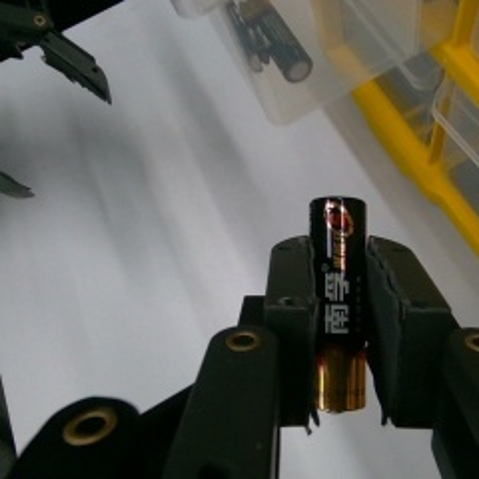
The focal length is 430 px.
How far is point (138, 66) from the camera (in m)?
0.379
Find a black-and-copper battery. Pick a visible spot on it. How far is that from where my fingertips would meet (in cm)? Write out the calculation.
Where the fingertips would meet: pixel (329, 272), depth: about 11.2 cm
Black-and-copper battery: pixel (338, 212), depth: about 10.5 cm
Forward = object depth - fingertip depth = 10.5 - 11.2 = -0.7 cm
Right of the fingertips: about 0.2 cm
Down from the fingertips: about -1.5 cm
Straight-line distance = sqrt(forward^2 + right^2 + down^2) = sqrt((-0.7)^2 + 0.2^2 + (-1.5)^2) = 1.7 cm
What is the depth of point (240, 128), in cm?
33.8
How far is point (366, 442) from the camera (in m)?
0.244
